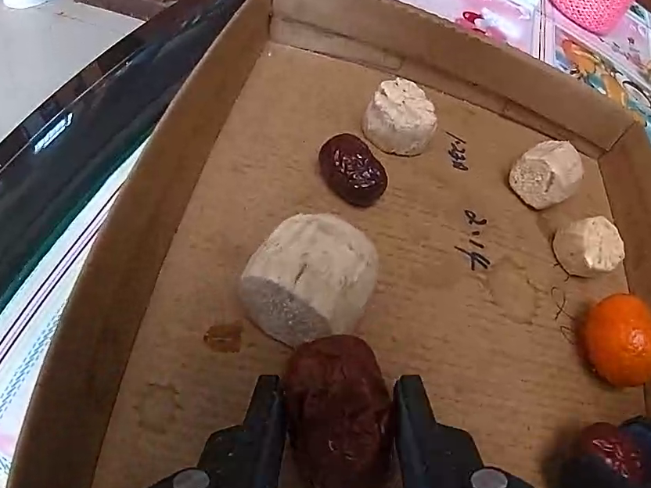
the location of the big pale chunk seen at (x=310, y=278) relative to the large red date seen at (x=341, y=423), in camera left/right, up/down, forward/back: 0.008 m left, 0.033 m up and 0.013 m forward
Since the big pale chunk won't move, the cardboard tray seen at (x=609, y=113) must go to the left in the image to meet it.
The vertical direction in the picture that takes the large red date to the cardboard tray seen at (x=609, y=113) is up.
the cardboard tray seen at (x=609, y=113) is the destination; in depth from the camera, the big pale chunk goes farther
